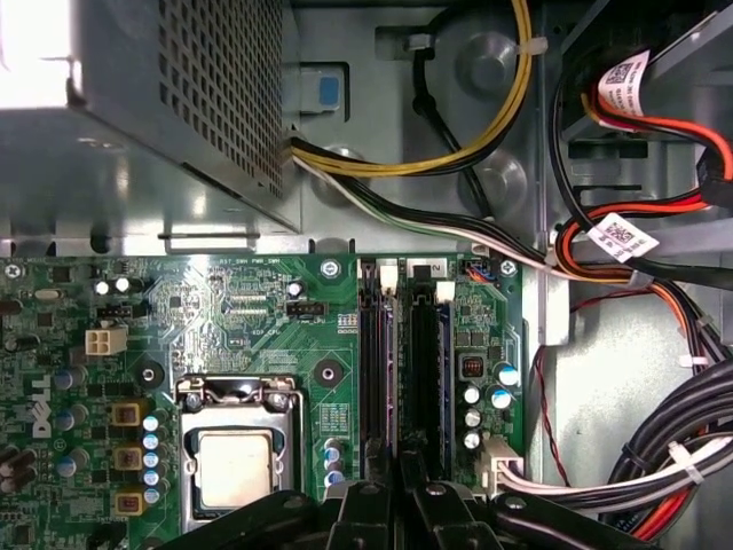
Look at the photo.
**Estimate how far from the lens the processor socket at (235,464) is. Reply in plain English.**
The range from the camera to the processor socket at (235,464) is 18.3 centimetres.

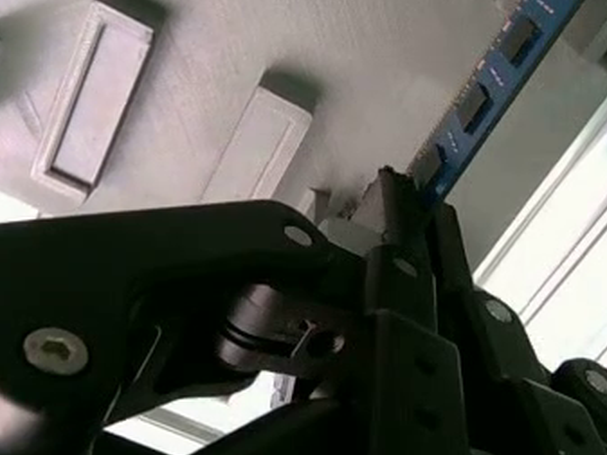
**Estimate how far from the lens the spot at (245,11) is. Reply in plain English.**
The range from the camera to the spot at (245,11) is 20.0 centimetres.

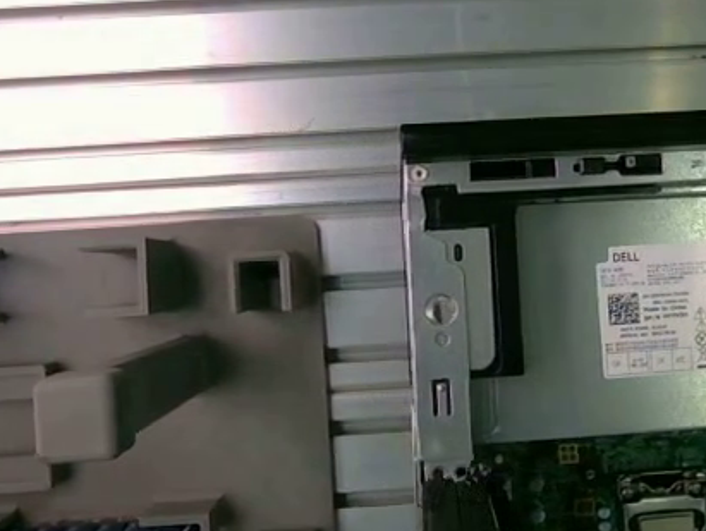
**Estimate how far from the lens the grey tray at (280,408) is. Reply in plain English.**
The range from the camera to the grey tray at (280,408) is 37.6 centimetres.

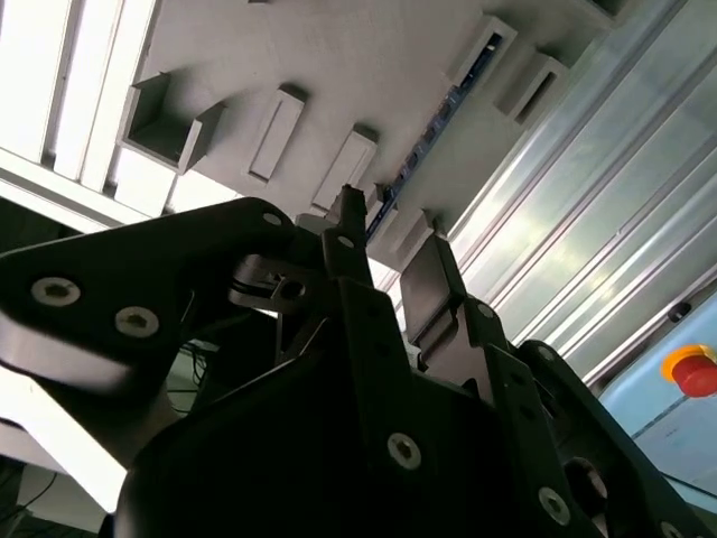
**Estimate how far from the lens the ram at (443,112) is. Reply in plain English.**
The range from the camera to the ram at (443,112) is 24.4 centimetres.

